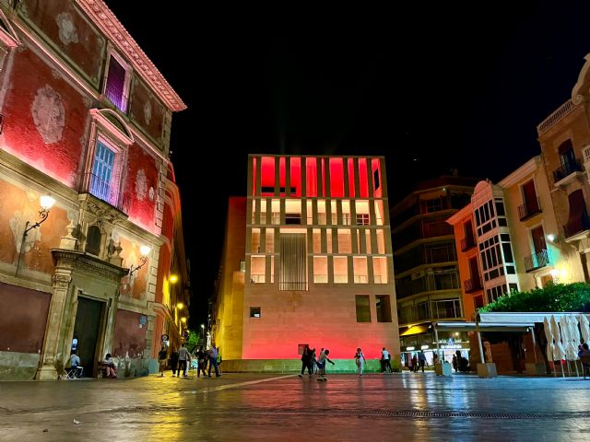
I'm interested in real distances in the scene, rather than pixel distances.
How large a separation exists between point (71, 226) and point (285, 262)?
26.9m

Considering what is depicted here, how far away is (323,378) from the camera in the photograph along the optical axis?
19.6 m

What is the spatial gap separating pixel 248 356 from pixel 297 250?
1124cm

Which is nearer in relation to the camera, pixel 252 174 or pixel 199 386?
pixel 199 386

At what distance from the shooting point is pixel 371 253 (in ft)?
138

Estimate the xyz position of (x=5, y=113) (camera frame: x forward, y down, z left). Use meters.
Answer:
(14.27, -3.66, 9.86)

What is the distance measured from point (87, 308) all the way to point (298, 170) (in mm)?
31480

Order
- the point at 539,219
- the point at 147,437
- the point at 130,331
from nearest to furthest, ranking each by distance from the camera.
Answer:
the point at 147,437, the point at 130,331, the point at 539,219

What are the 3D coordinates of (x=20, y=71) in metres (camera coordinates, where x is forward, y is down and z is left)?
(15.02, -5.38, 9.84)

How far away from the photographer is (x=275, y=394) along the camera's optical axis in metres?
9.04

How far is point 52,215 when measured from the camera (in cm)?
1587

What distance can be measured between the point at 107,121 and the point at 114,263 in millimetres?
6542

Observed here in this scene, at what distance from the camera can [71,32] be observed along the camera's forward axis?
58.6 ft

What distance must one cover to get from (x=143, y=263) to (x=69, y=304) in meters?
5.77

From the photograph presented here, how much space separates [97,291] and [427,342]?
148 feet

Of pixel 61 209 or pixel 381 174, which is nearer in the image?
pixel 61 209

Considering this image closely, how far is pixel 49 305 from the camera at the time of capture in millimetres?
15328

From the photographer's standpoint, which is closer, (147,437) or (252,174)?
(147,437)

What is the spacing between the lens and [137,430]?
12.9 ft

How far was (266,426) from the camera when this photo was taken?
4211 mm

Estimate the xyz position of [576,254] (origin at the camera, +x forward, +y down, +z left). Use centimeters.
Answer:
(2491, 200, -1676)

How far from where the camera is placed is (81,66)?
18266 millimetres

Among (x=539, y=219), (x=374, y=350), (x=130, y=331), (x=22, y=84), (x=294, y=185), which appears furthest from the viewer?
(x=294, y=185)
